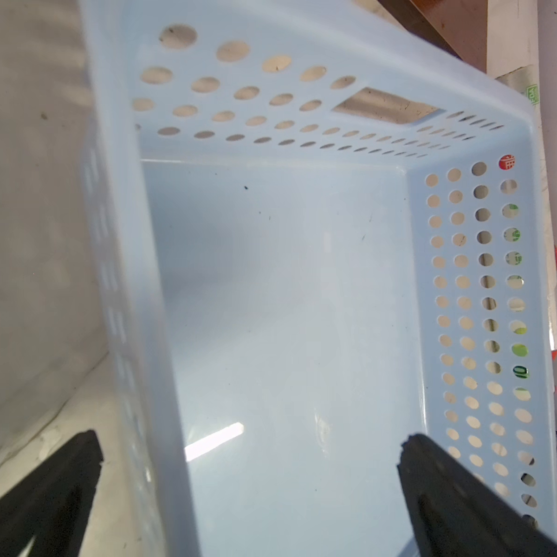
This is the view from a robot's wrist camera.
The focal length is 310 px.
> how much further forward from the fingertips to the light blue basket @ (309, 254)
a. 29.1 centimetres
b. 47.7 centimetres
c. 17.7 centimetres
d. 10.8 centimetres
d.
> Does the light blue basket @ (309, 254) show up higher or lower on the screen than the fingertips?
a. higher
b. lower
a.
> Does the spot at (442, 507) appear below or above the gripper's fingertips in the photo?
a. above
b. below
b.
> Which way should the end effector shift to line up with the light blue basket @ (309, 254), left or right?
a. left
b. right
b.
